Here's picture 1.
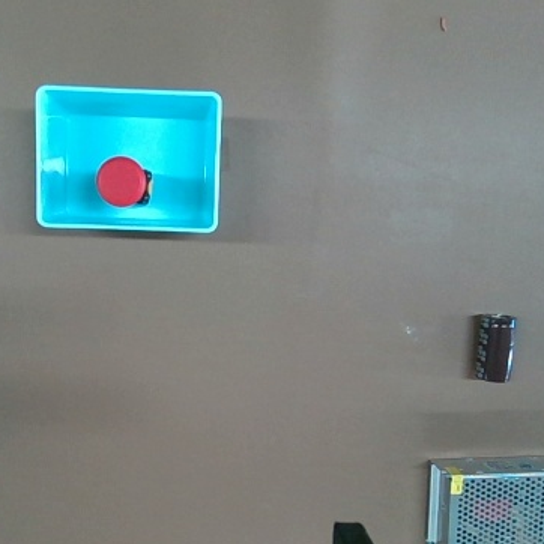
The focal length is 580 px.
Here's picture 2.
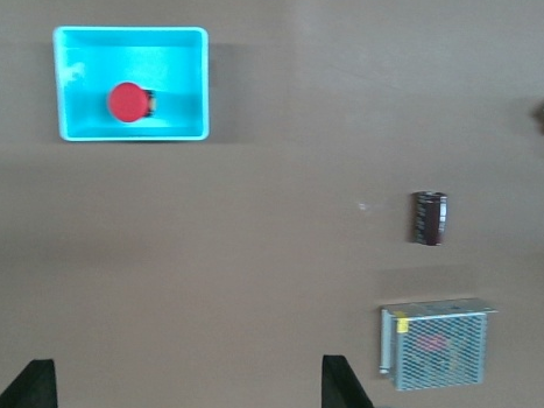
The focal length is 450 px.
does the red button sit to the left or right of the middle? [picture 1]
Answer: left
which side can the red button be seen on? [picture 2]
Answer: left
